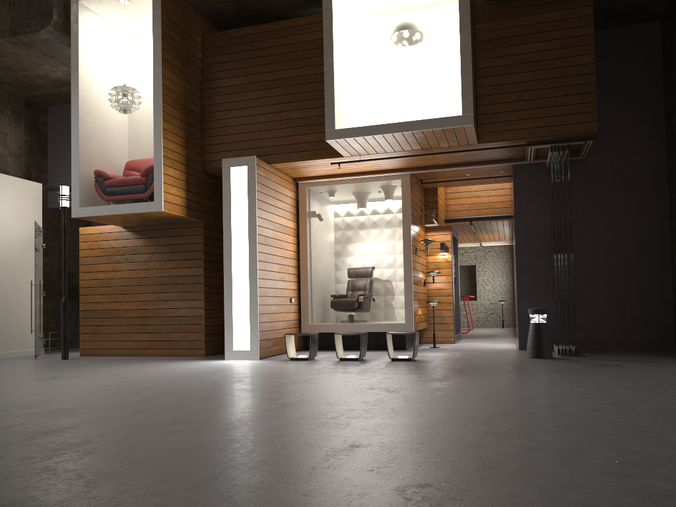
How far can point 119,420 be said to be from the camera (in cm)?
413

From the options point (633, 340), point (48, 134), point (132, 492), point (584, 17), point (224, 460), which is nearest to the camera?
point (132, 492)

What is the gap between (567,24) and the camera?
810cm

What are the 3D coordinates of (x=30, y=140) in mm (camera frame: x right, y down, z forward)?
(-6182, -2859, 11737)

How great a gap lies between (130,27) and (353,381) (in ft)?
25.1

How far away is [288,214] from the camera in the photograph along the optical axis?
1011 cm

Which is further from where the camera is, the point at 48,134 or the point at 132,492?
the point at 48,134

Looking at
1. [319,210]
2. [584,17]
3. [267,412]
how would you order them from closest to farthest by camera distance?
1. [267,412]
2. [584,17]
3. [319,210]

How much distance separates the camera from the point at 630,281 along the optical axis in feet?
29.7

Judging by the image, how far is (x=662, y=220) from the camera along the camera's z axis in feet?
29.3

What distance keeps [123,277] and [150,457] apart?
7536 millimetres

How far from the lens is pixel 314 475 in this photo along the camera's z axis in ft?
8.79

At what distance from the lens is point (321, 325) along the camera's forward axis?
10.3 m

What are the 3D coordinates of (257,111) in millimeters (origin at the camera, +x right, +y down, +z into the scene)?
(-1302, -2762, 9415)

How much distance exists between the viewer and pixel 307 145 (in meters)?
9.14

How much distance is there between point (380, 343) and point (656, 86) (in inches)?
235

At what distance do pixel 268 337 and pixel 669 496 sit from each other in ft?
23.6

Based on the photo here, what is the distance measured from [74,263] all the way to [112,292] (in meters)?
3.38

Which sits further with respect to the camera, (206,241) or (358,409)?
(206,241)

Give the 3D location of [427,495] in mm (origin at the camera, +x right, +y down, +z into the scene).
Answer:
(362, 861, 2365)

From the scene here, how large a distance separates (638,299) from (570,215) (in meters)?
1.97

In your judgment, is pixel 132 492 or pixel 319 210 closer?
pixel 132 492

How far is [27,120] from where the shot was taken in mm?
11694
